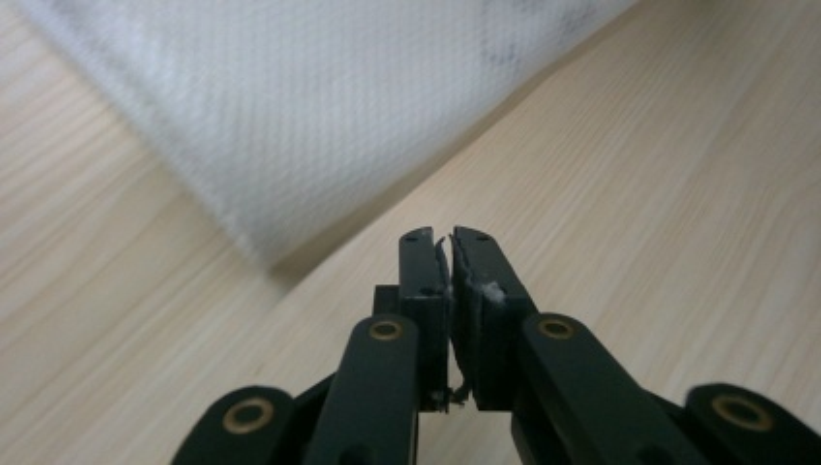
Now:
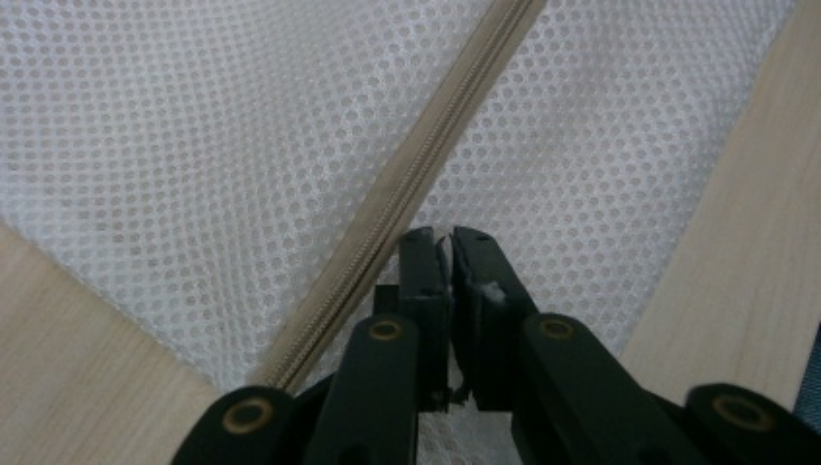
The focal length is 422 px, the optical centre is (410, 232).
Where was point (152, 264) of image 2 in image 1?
hidden
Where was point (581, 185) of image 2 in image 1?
hidden
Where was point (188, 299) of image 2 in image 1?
hidden
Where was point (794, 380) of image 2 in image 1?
out of view
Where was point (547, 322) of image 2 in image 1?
on the gripper
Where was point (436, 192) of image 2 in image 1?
hidden
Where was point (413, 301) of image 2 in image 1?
on the gripper
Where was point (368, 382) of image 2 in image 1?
on the gripper
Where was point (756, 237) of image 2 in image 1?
out of view
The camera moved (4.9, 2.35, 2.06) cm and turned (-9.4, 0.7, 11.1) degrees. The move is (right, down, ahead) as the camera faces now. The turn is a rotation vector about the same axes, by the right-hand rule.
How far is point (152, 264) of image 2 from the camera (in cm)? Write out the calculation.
Match in image 1: hidden, so can't triangulate
Depth ≈ 10.2 cm
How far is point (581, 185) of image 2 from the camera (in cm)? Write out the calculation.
Match in image 1: hidden, so can't triangulate
Depth ≈ 10.0 cm
